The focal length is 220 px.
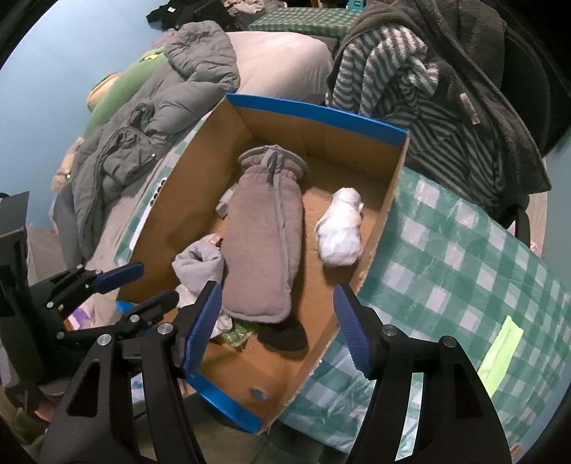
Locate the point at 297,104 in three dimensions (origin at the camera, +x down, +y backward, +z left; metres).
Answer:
(-0.134, -0.205, -0.022)

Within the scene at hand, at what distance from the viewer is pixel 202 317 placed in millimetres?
87

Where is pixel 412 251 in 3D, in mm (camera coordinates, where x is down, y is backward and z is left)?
(25, -235, -168)

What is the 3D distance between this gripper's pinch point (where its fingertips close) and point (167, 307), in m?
0.092

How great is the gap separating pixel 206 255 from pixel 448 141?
0.501 m

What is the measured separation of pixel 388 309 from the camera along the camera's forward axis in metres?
0.228

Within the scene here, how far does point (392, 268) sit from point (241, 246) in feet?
0.600

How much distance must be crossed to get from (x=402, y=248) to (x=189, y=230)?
0.284 metres

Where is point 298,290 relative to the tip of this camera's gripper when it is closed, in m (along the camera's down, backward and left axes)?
(0.036, -0.136, -0.026)

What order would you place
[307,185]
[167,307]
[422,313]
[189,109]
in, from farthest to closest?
[189,109] → [307,185] → [422,313] → [167,307]

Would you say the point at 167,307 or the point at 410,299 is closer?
the point at 167,307

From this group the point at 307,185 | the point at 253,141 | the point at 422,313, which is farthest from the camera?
the point at 253,141

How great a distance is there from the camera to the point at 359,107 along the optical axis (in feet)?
1.193

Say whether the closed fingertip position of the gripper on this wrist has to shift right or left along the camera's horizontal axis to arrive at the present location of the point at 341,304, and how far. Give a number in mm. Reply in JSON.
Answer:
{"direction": "right", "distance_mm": 32}

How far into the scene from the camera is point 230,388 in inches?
7.15

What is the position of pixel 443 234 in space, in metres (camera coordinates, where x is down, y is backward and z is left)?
(0.004, -0.225, -0.215)

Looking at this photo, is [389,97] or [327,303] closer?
[327,303]

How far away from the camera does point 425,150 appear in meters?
0.377

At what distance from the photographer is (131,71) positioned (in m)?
0.869

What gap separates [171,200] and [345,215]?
0.670 feet

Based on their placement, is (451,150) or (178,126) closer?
(451,150)

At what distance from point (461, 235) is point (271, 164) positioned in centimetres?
26.7

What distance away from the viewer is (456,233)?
0.219m

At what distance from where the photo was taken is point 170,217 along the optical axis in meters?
0.256

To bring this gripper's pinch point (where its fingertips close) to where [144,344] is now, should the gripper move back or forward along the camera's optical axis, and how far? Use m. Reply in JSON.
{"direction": "back", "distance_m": 0.066}

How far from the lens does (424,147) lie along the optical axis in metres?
0.365

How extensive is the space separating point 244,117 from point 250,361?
334 mm
